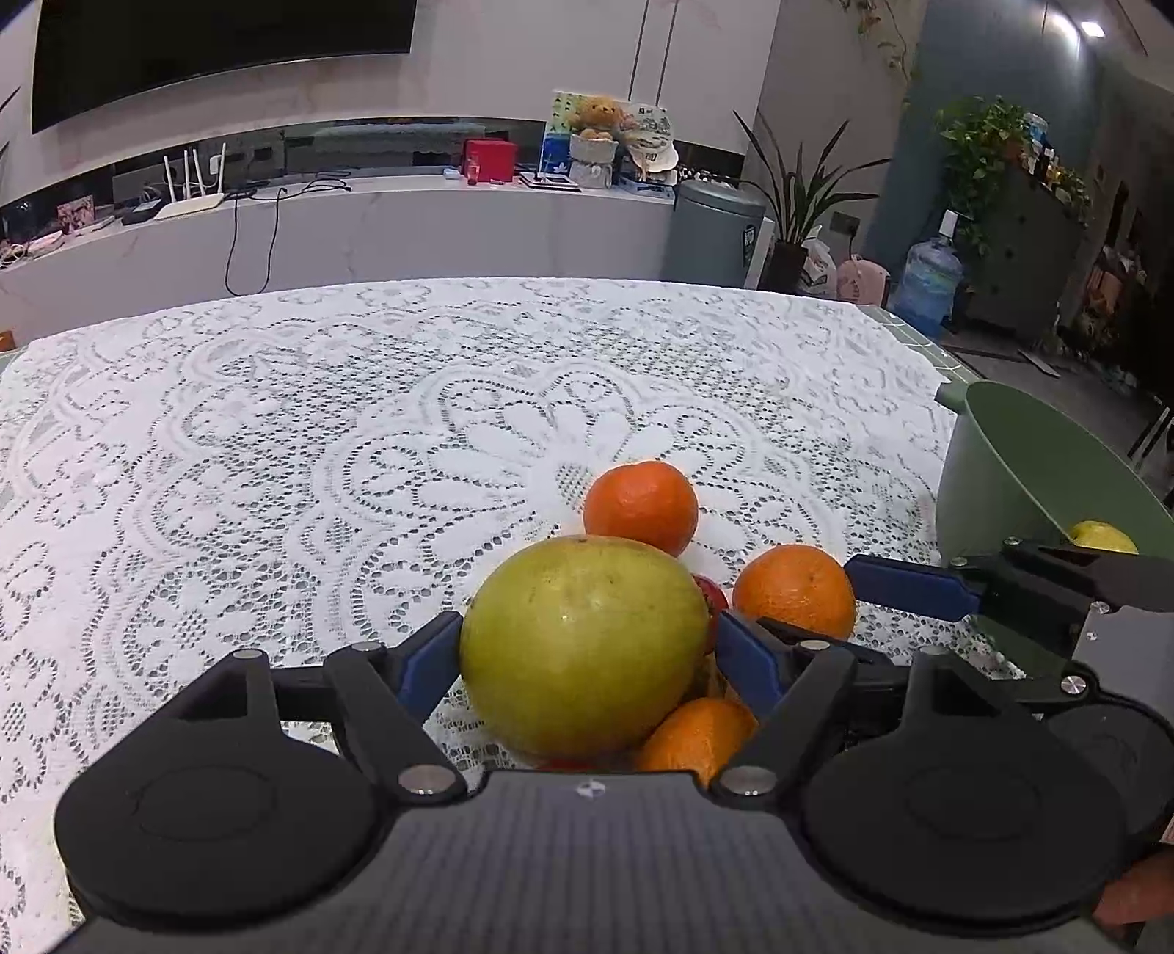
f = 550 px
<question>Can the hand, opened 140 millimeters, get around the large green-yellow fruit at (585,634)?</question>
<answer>Yes</answer>
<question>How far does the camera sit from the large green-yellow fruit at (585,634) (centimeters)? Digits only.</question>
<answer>12.2</answer>
